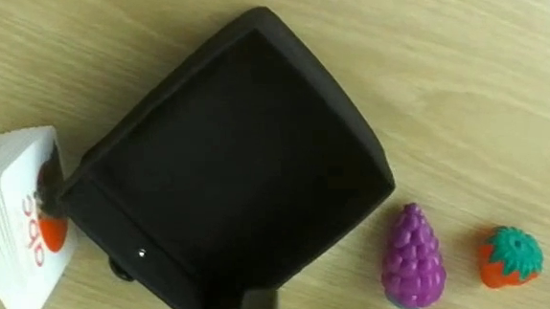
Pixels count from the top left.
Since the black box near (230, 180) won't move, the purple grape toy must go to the left in the image to meet it.
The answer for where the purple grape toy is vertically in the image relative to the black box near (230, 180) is down.
